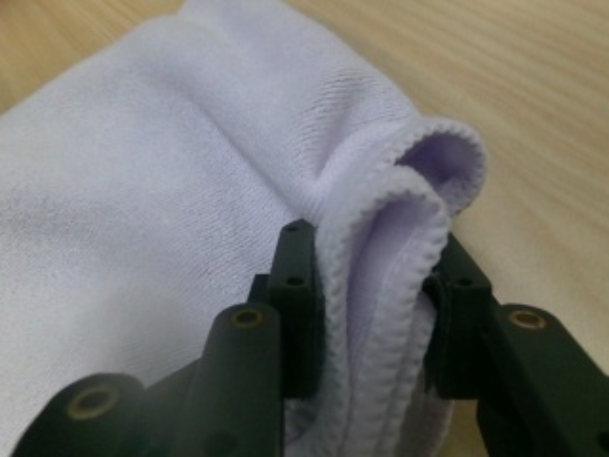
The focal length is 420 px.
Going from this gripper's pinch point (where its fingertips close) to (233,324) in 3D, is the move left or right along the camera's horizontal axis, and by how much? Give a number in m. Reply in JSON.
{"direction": "left", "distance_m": 0.026}

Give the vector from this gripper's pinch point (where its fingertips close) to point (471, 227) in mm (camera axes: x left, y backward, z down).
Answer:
(-36, -12, -7)

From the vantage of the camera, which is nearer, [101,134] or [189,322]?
[189,322]

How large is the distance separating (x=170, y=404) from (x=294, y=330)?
2.3cm

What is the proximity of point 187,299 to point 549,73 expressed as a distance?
0.14 metres

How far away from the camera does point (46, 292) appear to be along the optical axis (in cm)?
11.9

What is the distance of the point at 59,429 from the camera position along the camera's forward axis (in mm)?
52

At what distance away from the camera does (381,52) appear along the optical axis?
162 mm

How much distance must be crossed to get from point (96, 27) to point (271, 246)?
0.646 feet

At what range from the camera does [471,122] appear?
13.7 cm

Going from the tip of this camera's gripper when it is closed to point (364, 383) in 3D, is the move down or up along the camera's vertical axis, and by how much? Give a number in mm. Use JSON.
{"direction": "down", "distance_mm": 23}

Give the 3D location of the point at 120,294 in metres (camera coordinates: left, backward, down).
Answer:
(0.052, -0.120, 0.019)

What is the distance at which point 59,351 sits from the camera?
108mm

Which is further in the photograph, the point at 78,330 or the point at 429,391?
the point at 78,330

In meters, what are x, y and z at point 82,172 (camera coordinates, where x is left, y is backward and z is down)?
(0.075, -0.144, -0.019)

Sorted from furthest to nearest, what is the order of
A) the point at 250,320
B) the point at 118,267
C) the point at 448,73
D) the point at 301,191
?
the point at 448,73, the point at 118,267, the point at 301,191, the point at 250,320

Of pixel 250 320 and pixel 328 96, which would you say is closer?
pixel 250 320

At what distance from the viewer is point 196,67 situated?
0.15 metres

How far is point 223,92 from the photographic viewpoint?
0.14 m

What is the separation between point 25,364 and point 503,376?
0.364 ft

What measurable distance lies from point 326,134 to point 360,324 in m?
0.05

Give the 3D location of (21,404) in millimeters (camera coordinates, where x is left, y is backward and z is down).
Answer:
(68, -102, 42)

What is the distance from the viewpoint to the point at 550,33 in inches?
5.50

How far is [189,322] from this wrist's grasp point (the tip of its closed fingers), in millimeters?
51

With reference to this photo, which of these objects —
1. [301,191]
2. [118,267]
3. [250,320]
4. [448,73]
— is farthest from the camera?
[448,73]

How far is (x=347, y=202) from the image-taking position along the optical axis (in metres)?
0.08

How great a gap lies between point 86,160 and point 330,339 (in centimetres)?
11.7
